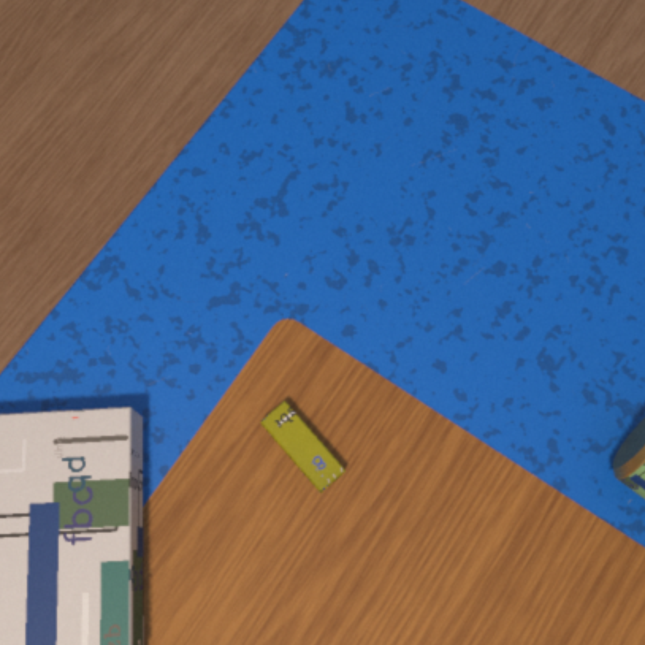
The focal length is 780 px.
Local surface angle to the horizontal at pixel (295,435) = 0°
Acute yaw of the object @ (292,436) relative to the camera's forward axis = 45°
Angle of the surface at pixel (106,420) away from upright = 90°
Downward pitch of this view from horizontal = 73°
